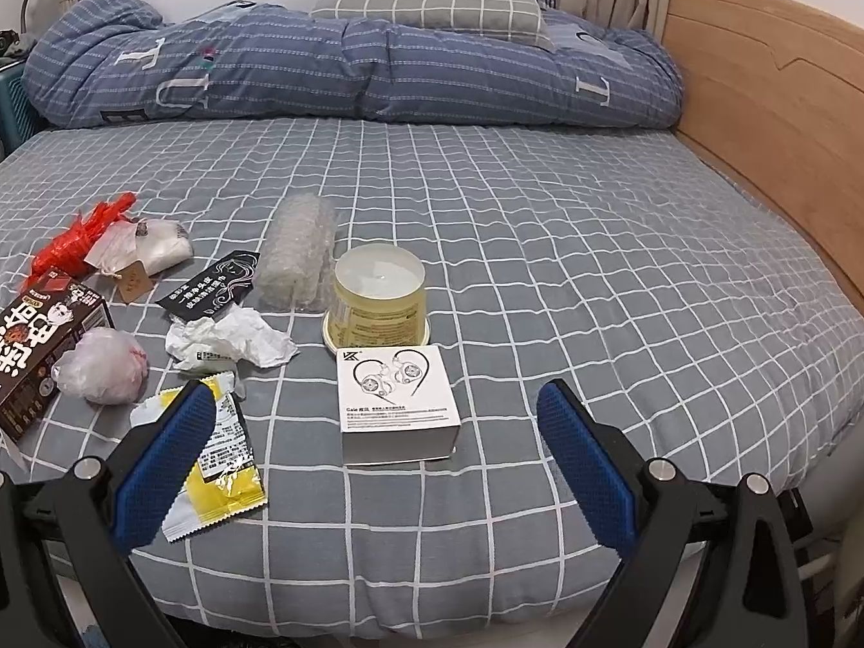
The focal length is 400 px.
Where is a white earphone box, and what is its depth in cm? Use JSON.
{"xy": [397, 409], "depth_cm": 22.2}
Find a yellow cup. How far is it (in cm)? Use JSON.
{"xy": [376, 307], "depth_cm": 26.4}
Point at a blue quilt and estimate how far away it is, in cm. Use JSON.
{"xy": [111, 61], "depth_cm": 73.8}
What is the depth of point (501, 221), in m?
0.485
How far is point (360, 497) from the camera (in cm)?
20.9
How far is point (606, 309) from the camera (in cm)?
35.8
